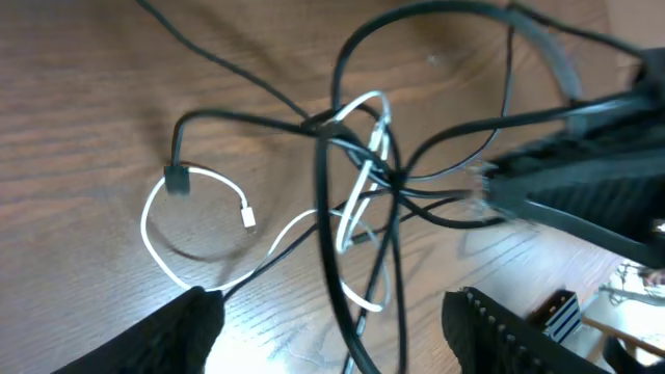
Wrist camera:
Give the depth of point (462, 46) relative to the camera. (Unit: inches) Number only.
18.3
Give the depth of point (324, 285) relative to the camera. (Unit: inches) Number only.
14.0
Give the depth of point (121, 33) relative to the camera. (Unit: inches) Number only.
10.4
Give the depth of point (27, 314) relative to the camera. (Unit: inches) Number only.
9.3
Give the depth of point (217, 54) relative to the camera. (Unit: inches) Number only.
11.9
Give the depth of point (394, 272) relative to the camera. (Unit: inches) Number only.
15.8
